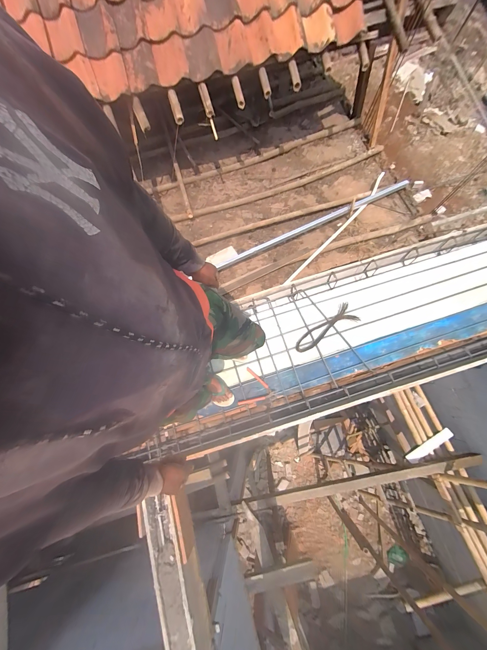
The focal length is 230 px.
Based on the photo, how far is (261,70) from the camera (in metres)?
1.573

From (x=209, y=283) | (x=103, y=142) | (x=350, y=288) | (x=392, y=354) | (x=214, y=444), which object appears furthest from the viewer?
(x=350, y=288)

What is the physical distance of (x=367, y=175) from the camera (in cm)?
225.7

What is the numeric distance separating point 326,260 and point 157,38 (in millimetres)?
1869

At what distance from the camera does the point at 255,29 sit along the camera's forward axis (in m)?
1.441

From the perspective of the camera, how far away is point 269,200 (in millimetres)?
2173

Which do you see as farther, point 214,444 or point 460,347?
point 460,347

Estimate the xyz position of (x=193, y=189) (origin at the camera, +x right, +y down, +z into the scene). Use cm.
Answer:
(-48.6, -132.0, 219.9)

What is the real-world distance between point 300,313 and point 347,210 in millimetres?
1294

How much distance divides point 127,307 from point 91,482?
0.430 meters

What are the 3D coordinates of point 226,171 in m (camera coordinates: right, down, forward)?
(-0.176, -1.547, 2.268)

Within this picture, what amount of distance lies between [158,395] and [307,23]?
254.7 cm

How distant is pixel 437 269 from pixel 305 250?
35.28 inches

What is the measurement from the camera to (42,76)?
0.477 ft

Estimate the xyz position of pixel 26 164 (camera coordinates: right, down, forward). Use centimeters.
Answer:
(-13.2, -9.8, 13.7)

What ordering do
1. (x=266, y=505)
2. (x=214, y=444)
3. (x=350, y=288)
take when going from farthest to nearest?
(x=266, y=505), (x=350, y=288), (x=214, y=444)

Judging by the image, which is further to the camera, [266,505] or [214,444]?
[266,505]

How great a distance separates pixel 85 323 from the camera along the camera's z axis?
16.9 cm

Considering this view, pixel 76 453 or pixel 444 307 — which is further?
pixel 444 307

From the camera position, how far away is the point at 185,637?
3.236 feet

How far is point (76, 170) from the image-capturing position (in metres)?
0.164

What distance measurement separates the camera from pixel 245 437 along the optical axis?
1193 millimetres

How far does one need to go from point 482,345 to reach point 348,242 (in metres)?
1.155
